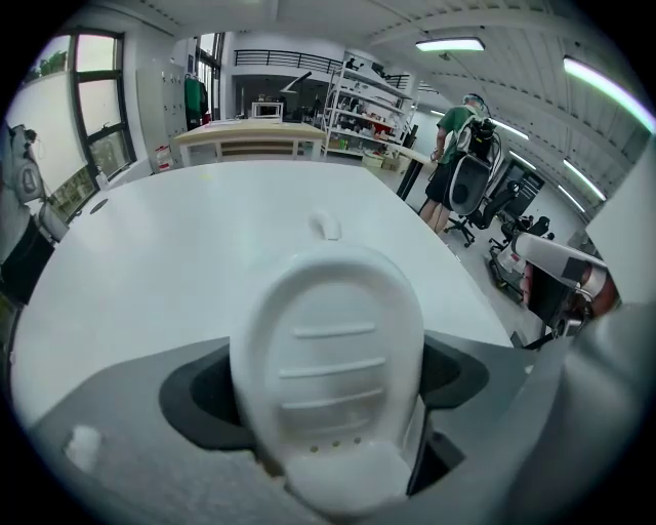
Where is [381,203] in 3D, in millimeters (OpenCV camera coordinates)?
(102, -104, 282)

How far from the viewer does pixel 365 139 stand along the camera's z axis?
3158 mm

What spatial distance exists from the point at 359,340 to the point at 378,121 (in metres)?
4.04

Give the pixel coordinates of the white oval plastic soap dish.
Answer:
(327,378)

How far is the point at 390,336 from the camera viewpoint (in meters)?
0.07

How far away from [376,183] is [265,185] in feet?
0.84

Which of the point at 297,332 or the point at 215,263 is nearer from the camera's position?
the point at 297,332

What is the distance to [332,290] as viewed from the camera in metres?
0.07

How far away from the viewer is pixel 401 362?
0.239ft

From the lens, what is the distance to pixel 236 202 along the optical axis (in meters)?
0.21

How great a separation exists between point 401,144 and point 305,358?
175.31 inches

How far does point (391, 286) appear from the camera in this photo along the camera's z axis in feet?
0.24

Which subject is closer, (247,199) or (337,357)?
(337,357)

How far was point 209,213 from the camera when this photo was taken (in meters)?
0.18

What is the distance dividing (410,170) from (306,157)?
6.673 feet

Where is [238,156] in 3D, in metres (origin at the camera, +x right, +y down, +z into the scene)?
(-1.661, -1.841, 2.294)

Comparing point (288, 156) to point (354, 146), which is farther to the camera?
point (354, 146)

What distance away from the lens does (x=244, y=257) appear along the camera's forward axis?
5.98 inches
